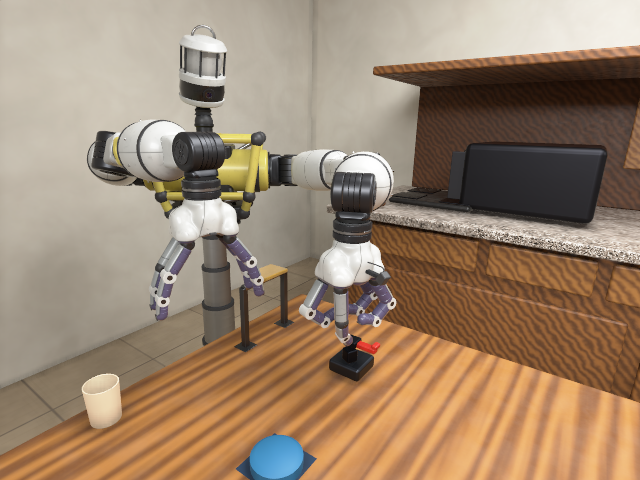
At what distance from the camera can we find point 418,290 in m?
2.18

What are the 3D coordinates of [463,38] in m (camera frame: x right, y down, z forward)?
(1.088, -1.528, 2.904)

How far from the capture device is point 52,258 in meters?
2.17

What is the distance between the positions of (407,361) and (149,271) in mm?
2175

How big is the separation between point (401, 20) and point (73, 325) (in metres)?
3.27

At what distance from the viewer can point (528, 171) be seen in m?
1.97

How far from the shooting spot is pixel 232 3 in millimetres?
2844

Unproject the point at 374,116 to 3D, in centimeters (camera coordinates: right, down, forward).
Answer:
(49.2, -111.5, 345.8)

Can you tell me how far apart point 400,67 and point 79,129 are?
6.127ft

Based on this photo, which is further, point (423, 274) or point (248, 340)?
point (423, 274)

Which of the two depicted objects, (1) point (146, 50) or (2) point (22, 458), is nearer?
(2) point (22, 458)

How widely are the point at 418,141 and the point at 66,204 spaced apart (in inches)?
96.96

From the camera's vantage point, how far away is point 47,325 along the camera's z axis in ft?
7.24

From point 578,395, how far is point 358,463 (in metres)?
0.59

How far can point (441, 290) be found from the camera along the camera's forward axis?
210.3 centimetres

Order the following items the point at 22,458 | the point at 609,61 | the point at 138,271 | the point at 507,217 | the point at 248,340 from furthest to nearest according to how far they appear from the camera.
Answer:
the point at 138,271 > the point at 507,217 > the point at 609,61 > the point at 248,340 > the point at 22,458

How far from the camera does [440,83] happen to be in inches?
106.17

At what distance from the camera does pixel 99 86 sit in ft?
7.24

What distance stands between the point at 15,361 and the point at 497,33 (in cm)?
372.4

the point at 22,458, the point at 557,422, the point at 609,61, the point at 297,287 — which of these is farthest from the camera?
the point at 297,287

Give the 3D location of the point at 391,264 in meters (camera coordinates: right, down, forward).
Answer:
(0.424, 0.145, 2.270)

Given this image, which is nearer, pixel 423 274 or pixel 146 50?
pixel 423 274

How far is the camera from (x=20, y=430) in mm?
1795
